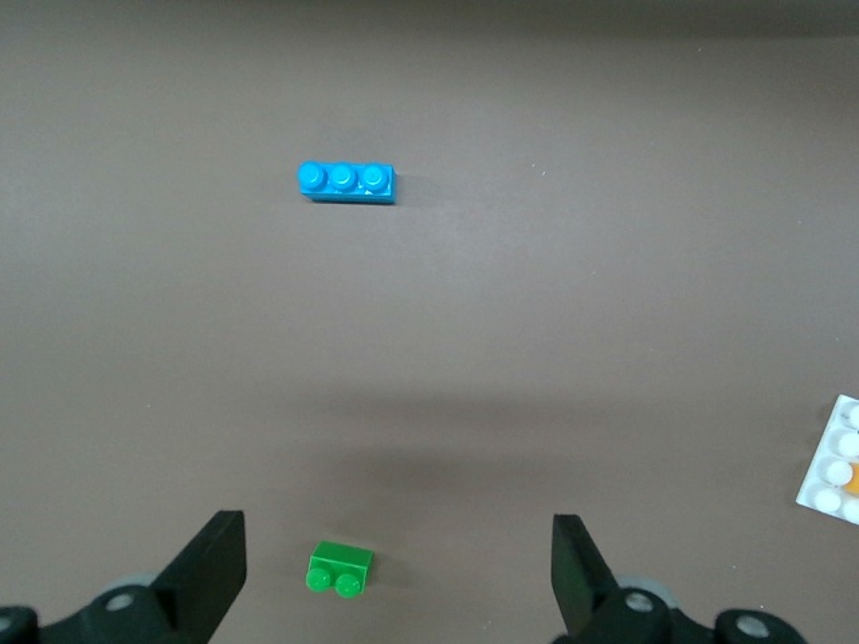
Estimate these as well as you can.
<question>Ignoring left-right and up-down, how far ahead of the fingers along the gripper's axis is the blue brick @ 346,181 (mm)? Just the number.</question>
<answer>364</answer>
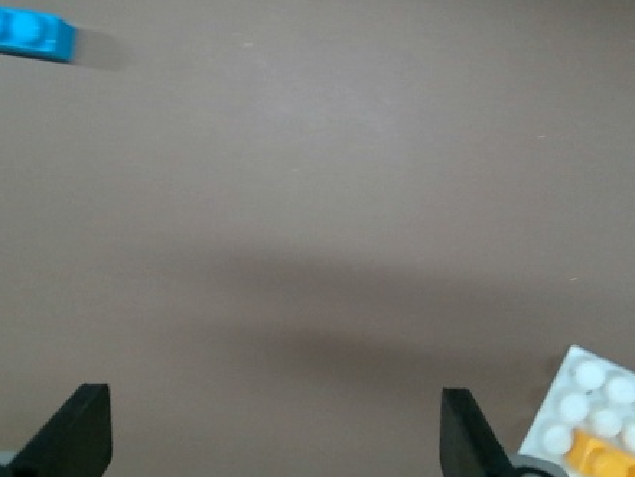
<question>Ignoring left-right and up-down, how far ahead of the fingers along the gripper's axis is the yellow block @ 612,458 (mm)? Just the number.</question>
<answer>286</answer>
